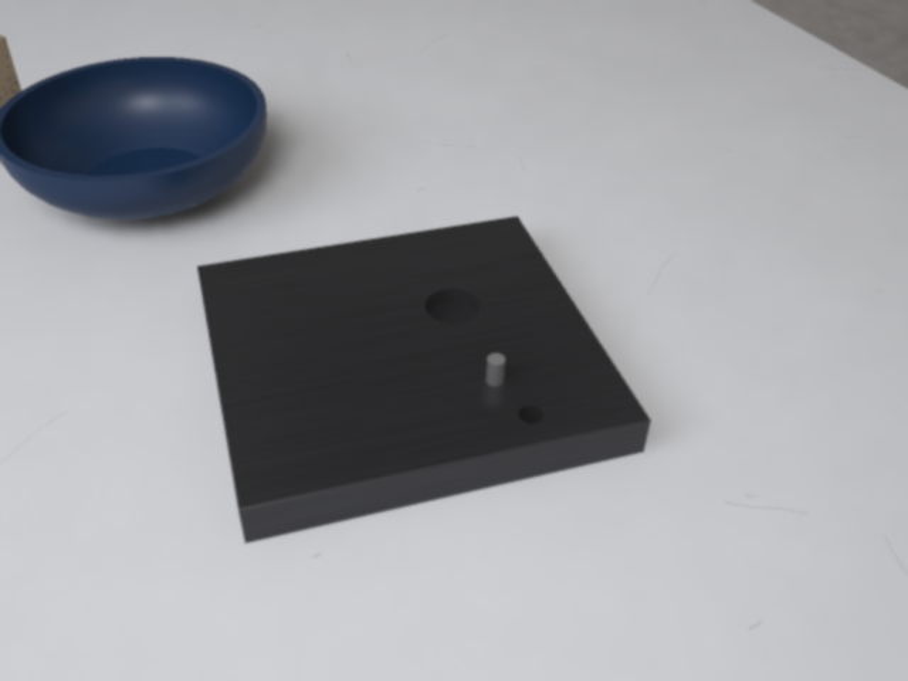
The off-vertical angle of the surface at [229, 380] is 90°.
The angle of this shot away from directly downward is 49°.
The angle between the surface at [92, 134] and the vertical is 52°.
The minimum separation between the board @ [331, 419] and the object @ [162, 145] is 39 millimeters.
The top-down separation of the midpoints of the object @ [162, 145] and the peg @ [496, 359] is 225 millimeters.
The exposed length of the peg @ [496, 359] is 10 millimeters.
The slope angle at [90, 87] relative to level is 78°.
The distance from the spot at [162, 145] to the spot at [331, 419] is 233 millimeters.
